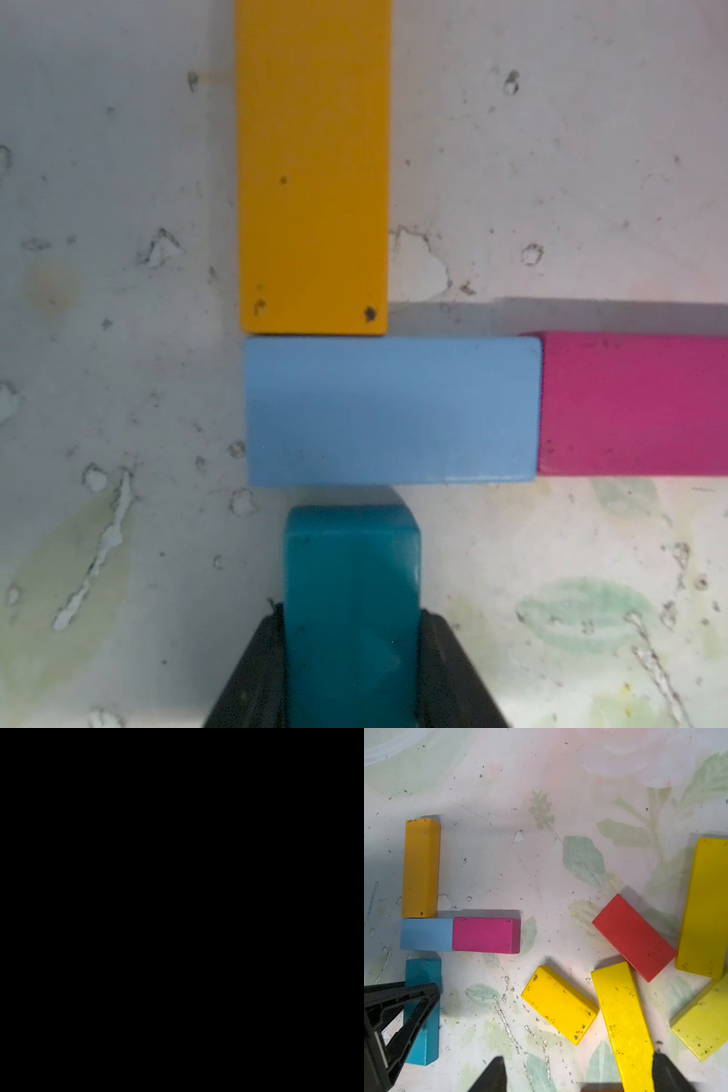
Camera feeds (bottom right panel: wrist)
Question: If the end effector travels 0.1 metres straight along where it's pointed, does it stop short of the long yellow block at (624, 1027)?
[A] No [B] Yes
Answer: A

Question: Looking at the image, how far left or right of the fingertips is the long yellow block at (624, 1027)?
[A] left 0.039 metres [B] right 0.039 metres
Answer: B

